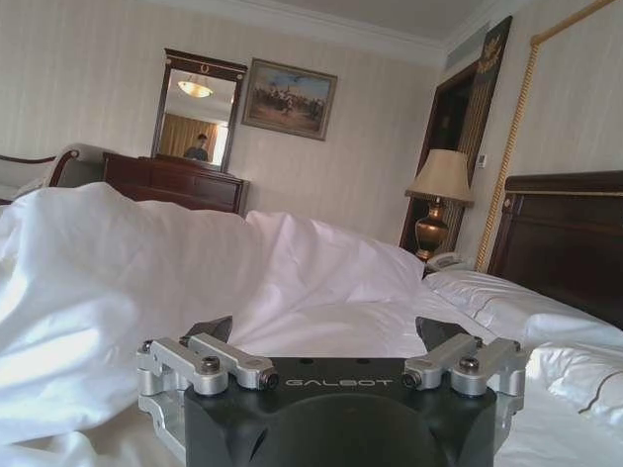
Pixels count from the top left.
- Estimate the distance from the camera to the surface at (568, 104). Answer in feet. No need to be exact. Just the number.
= 6
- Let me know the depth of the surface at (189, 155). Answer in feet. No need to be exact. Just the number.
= 12
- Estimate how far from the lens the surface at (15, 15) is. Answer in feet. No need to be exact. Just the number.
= 11
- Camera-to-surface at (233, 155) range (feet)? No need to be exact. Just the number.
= 12
